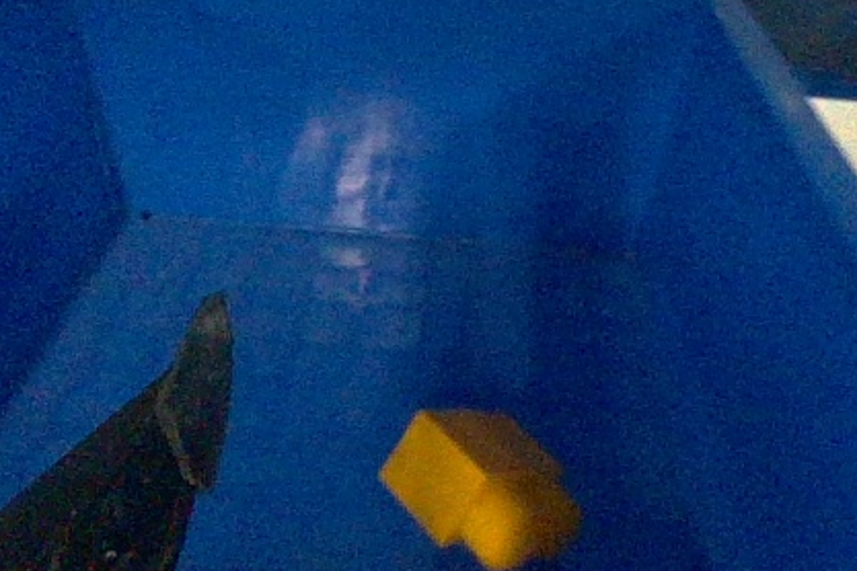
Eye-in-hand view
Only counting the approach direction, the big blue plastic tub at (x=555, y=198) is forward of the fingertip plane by 33.7 cm.
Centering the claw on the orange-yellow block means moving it 1.6 cm to the left and 15.7 cm down.
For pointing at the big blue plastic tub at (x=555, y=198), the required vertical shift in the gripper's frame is down.
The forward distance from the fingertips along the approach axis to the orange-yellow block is 12.4 cm.
